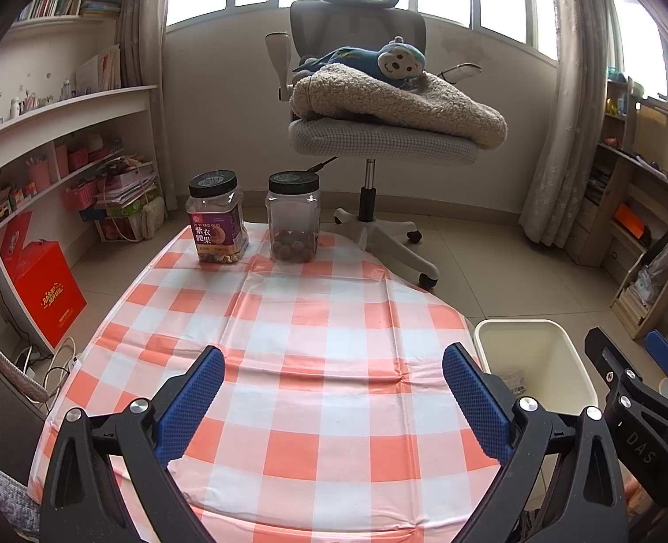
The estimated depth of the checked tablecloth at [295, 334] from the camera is 15 inches.
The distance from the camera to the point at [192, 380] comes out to 3 inches.
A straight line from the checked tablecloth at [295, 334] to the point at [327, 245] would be 10 inches long.
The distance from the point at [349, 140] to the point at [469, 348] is 17 inches.
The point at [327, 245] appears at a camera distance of 23 inches.
